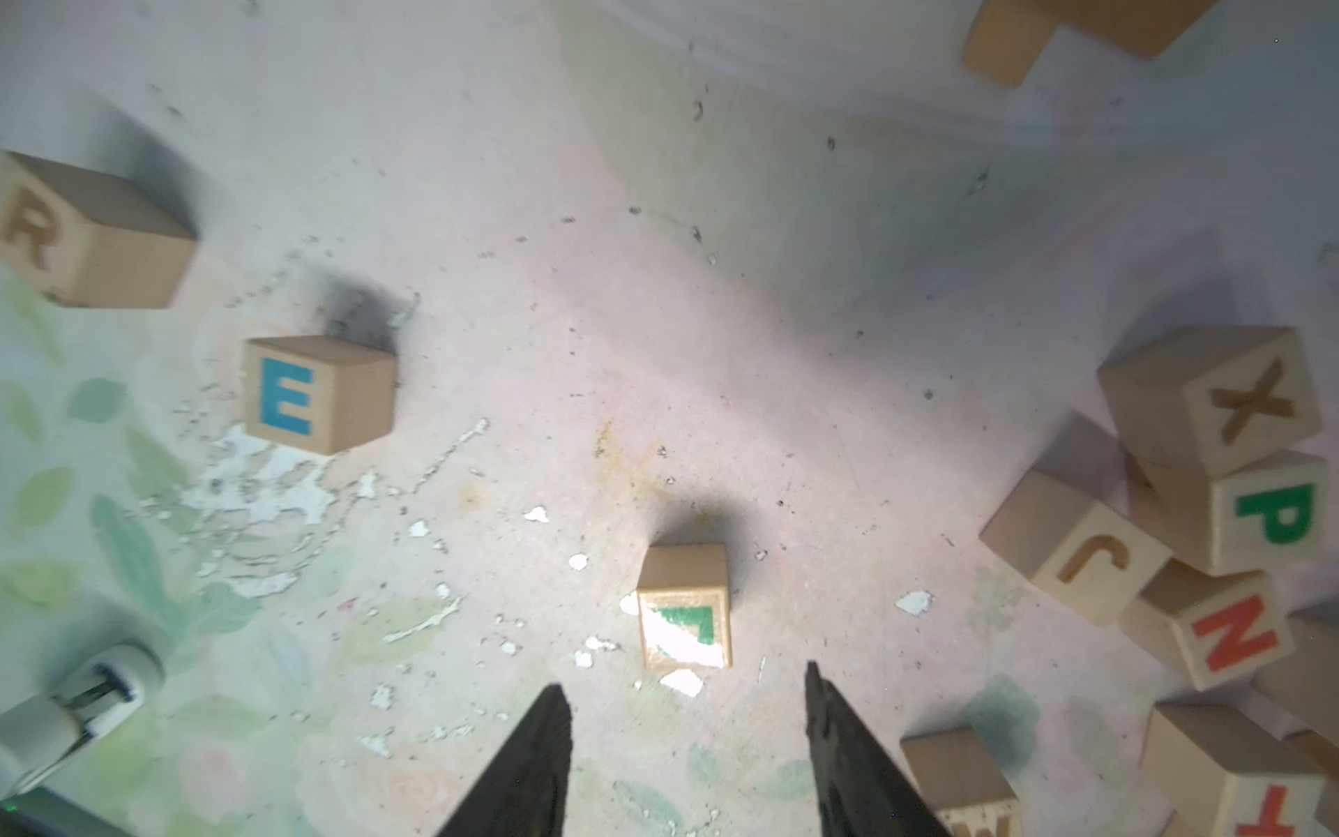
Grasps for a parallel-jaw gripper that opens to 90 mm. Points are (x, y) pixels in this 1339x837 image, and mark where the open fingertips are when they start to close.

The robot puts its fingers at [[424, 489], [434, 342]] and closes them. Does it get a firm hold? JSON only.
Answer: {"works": false, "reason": "misses"}

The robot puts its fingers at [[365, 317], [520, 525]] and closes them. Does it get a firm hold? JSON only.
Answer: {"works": false, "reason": "slips"}

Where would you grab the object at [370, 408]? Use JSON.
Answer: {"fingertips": [[261, 275], [412, 495]]}

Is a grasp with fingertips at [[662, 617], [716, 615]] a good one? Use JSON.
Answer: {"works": false, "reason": "too_narrow"}

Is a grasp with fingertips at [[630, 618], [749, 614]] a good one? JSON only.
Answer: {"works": true}

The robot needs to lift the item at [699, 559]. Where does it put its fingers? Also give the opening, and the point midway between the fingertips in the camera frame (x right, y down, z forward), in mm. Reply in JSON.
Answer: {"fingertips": [[617, 594], [758, 588]], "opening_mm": 52, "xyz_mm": [4, 55, 174]}

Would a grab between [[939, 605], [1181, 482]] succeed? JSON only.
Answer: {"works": false, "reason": "blocked"}

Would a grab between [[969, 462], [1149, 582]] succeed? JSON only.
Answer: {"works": false, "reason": "blocked"}

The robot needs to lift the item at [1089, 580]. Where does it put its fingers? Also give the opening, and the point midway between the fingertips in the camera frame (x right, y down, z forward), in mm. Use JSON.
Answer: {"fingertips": [[1008, 596], [1087, 465]], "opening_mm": 49, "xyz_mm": [127, 32, 162]}

